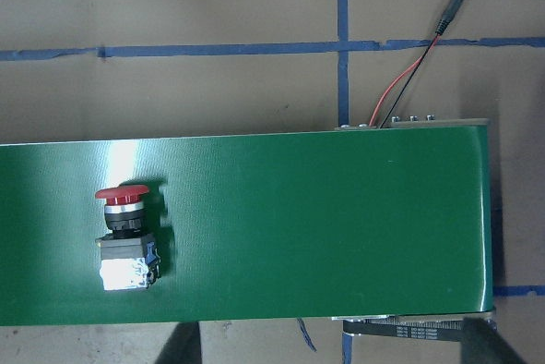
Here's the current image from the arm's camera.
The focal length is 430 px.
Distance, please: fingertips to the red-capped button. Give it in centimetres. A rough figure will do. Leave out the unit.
23

